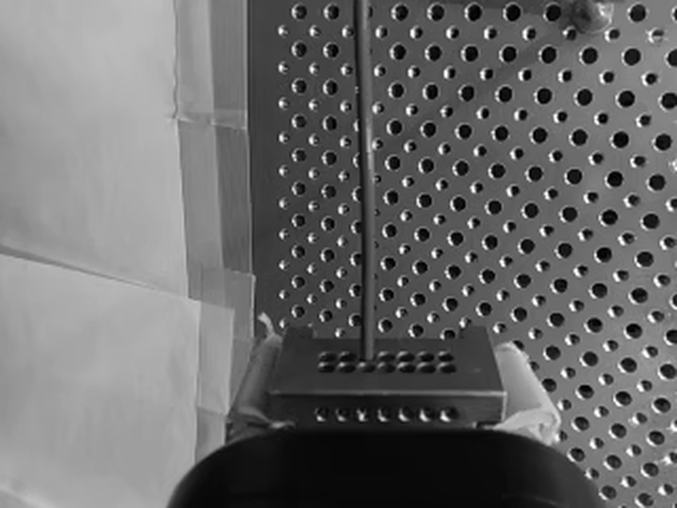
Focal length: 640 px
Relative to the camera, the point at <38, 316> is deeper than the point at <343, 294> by 11 centimeters.
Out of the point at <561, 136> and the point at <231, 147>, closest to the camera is the point at <561, 136>.
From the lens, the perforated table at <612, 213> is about 33 centimeters away.
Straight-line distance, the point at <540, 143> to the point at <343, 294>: 15 centimeters.
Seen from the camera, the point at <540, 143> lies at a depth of 34 centimeters.
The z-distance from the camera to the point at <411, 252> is 38 centimeters.
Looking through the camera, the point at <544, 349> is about 36 centimeters away.
